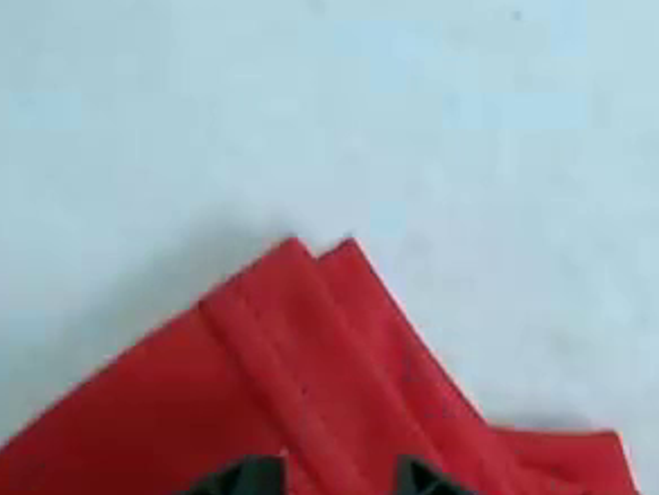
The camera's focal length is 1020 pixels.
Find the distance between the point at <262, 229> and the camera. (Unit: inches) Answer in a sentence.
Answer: Seen from the camera, the point at <262, 229> lies at a depth of 7.4 inches.
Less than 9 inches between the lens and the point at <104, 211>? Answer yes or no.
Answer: Yes.
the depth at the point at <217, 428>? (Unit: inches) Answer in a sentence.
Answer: From the lens, the point at <217, 428> is about 6.3 inches away.
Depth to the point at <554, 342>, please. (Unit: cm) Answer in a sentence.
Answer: The distance from the camera to the point at <554, 342> is 18.6 centimeters.
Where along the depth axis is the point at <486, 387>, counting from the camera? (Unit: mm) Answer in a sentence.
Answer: The point at <486, 387> sits 187 millimeters from the camera.
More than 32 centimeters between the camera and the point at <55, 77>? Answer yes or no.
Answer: No.
